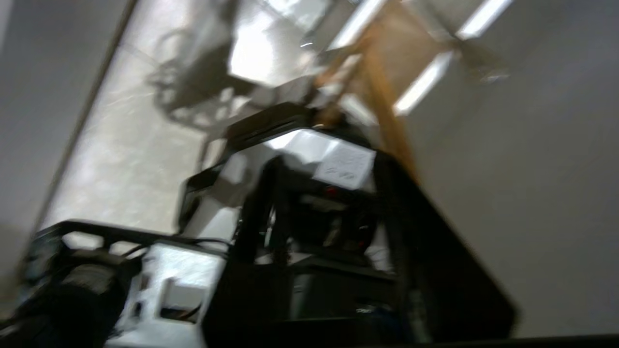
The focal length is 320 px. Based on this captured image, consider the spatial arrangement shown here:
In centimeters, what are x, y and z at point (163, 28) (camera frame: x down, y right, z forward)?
(-35.0, -33.6, 72.4)

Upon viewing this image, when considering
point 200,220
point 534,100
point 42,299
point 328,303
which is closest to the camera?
point 42,299

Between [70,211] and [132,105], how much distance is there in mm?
388

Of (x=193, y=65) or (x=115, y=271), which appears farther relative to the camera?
(x=193, y=65)

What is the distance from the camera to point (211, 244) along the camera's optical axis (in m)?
0.413

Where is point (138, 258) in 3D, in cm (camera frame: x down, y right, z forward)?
(9.7, -20.5, 37.9)

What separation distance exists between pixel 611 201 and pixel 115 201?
138.7cm

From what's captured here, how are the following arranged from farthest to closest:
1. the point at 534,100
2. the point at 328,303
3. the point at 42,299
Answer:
the point at 534,100, the point at 328,303, the point at 42,299

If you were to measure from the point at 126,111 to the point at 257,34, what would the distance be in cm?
38.1

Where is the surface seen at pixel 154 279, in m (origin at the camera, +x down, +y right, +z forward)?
(0.126, -0.189, 0.387)

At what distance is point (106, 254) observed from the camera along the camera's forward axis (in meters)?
0.365

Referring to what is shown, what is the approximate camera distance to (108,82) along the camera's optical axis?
29.35 inches

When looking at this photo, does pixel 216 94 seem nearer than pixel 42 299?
No

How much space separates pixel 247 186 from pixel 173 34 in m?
0.417

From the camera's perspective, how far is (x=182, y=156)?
0.863 meters

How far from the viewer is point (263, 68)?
2.657 ft

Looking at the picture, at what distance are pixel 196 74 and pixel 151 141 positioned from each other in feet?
0.722

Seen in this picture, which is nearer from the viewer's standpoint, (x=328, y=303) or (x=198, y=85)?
(x=328, y=303)

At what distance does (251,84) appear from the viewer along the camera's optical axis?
2.691ft

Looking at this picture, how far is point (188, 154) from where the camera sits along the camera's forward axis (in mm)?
864

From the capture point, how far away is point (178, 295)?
39.8 cm

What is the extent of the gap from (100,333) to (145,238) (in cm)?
10.8

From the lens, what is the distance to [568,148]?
91.1cm
